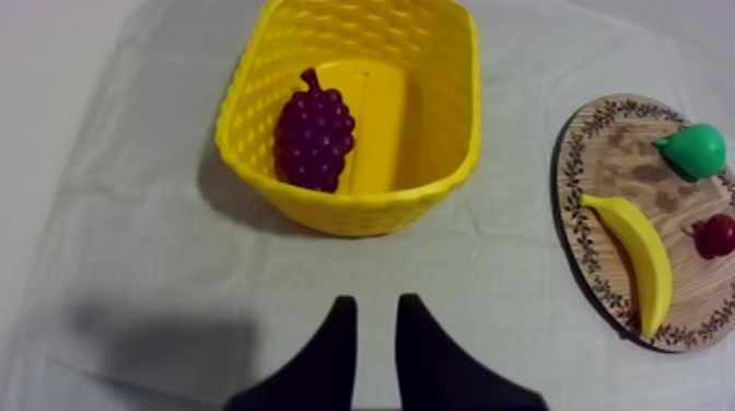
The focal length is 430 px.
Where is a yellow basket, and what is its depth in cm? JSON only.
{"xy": [361, 210], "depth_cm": 29.1}
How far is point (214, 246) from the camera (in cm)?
38.4
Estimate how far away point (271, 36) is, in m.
0.371
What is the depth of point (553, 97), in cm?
45.4
